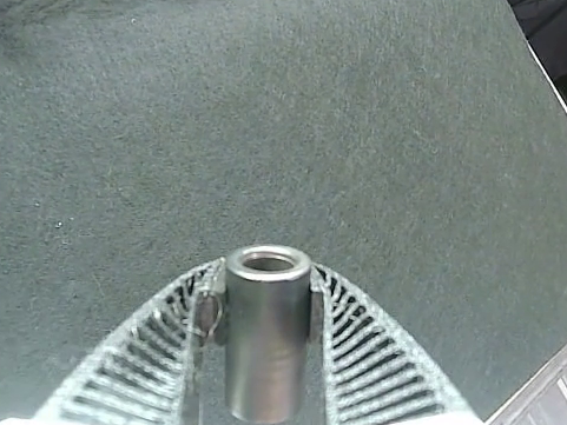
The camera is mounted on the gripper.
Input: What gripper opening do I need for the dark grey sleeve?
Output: Approximately 20 mm.
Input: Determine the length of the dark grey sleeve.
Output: Approximately 43 mm.
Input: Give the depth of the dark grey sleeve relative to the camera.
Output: Approximately 123 mm.
